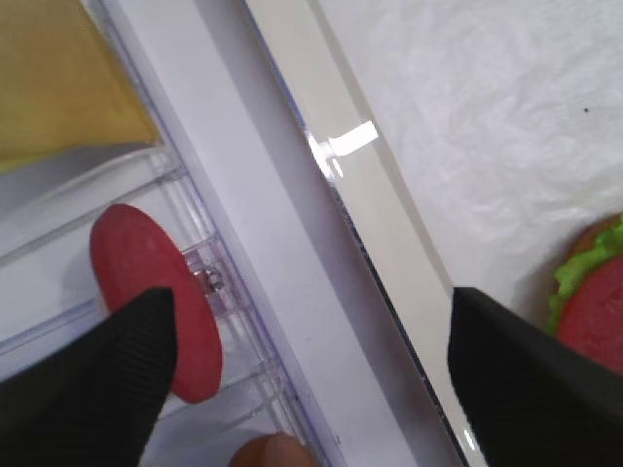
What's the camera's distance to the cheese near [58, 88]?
~19.0cm.
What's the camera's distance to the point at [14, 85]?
~17.3cm.
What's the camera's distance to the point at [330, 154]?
~23.7cm.
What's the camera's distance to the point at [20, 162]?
~16.5cm.
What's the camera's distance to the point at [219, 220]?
~24.1cm.
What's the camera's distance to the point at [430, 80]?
~23.7cm.
